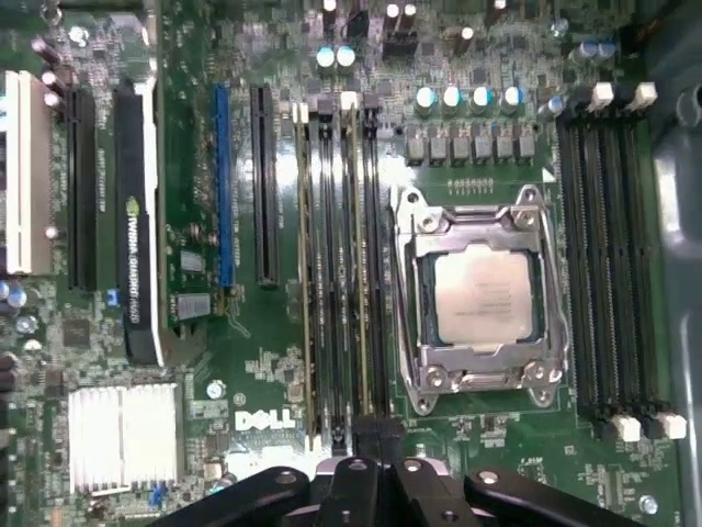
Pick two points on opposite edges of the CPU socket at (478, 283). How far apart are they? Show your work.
Real size ≈ 8.3 cm
Endpoints: (474, 206), (485, 389)
Size in pixels = √((485 - 474)² + (389 - 206)²) = 183 px
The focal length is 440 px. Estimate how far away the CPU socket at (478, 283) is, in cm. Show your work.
Depth = focal length · real size / size in pixels = 440 · 8.3 / 183 = 20.0 cm
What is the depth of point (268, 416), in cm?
19.4
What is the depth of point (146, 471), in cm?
18.3
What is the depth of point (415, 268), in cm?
19.7
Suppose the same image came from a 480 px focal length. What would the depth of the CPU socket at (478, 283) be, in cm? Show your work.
Depth = focal length · real size / size in pixels = 480 · 8.3 / 183 = 21.8 cm
